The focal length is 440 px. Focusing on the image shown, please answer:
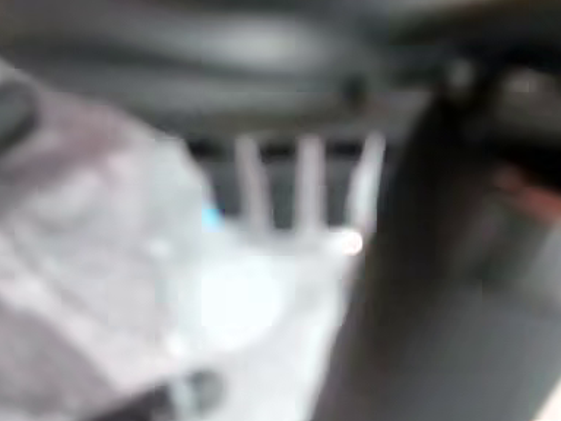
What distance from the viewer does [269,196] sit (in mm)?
127

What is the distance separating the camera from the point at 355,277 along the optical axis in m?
0.08

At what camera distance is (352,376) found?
0.262ft

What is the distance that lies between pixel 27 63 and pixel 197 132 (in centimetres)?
2.6

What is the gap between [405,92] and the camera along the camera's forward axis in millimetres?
62

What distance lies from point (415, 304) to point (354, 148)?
2.18 inches

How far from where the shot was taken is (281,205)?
5.07 inches

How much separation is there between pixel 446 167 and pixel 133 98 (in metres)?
0.04

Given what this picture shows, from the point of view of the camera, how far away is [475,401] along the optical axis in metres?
0.07

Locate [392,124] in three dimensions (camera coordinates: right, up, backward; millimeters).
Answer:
(18, 13, -72)

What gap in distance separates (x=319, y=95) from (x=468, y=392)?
0.166ft

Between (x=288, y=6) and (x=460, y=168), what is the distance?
2.8cm

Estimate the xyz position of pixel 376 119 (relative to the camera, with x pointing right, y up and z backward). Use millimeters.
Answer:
(15, 14, -71)

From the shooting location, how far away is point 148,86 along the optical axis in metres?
0.06

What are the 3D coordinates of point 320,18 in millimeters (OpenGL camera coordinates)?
(5, 21, -52)

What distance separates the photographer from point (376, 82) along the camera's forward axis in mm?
59

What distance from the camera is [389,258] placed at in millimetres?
67

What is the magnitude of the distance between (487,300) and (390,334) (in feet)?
0.06
